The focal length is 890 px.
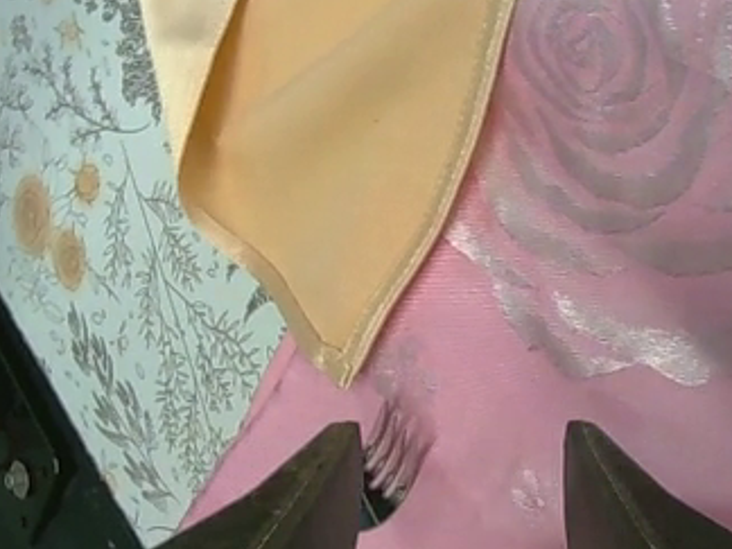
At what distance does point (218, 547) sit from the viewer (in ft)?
0.30

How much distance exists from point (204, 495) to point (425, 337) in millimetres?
116

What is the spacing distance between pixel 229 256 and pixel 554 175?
6.01 inches

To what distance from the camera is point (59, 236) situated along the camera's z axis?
17.04 inches

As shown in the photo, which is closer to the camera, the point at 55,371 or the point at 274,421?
the point at 274,421

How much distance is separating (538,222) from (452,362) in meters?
0.05

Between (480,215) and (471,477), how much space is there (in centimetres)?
7.5

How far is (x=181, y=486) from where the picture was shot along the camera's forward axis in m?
0.37

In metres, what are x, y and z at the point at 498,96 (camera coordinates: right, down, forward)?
(0.035, -0.046, 0.231)

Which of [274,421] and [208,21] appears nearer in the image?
[274,421]

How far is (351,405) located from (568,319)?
0.09 m

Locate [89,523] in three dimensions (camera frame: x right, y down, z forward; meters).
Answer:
(-0.129, 0.118, 0.428)

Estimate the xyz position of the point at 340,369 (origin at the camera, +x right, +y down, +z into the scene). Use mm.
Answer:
(-8, 30, 283)

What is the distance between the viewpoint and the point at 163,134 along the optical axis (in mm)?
367

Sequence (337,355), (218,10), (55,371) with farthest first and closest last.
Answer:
(55,371) → (218,10) → (337,355)

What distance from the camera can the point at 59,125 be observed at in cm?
42.7

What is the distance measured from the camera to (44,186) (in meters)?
0.44

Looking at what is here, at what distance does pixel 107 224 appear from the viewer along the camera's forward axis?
1.316 ft

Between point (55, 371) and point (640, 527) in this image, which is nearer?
point (640, 527)

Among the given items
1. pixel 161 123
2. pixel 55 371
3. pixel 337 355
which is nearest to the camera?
pixel 337 355

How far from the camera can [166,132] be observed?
0.37 m

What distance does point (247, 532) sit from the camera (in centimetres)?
9.5

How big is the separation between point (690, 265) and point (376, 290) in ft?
0.33
